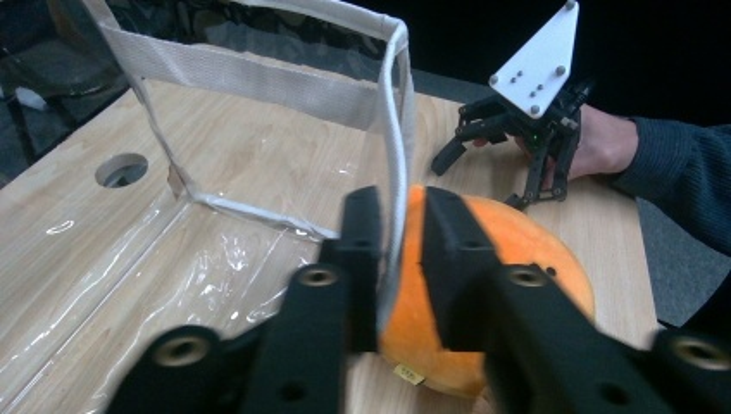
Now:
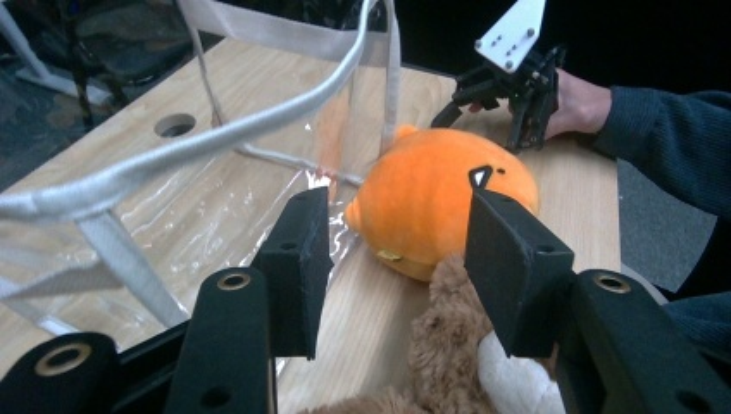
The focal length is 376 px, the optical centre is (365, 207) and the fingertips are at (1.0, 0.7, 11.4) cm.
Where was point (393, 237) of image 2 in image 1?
[415, 353]
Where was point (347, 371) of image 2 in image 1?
out of view
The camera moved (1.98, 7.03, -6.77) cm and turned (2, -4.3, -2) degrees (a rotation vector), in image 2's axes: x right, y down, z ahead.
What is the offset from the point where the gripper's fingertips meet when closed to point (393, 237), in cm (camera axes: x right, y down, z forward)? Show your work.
Match in image 1: (415, 353)
Lens distortion: small
With the camera's turn undone = (415, 353) rotated by (-2, 4.3, 2) degrees = (439, 372)
Disparity in y = 372 - 237 = 135 px
Pixels from centre = 372 - 207 = 165 px
Depth = (focal length * move down - pixels from centre * move ahead) / disparity = (376 * 7.03 - 165 * (-6.77)) / 135 = (2643.28 - (-1117.05)) / 135 = 3760.33 / 135 = 27.9 cm
Right of the camera = (x - centre x) * depth / focal length = (393 - 365) * 27.9 / 376 = 2.1 cm
Down from the camera = (y - centre y) * depth / focal length = (237 - 207) * 27.9 / 376 = 2.2 cm
Offset = (right, down, depth) - fingertips = (2.1, 2.2, 27.9) - (1.0, 0.7, 11.4) = (1.1, 1.5, 16.5) cm
If I closed now, would that point be between the fingertips? no
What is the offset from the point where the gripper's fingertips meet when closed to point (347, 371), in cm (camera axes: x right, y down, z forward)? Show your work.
Match in image 1: out of view, so can't triangulate
Estimated depth ≈ 27.9 cm
Right of the camera = (x - centre x) * depth / focal length = (347 - 365) * 27.9 / 376 = -1.3 cm
Down from the camera = (y - centre y) * depth / focal length = (371 - 207) * 27.9 / 376 = 12.2 cm
Offset = (right, down, depth) - fingertips = (-1.3, 12.2, 27.9) - (1.0, 0.7, 11.4) = (-2.3, 11.5, 16.5) cm
If I closed now, would that point be between the fingertips? no
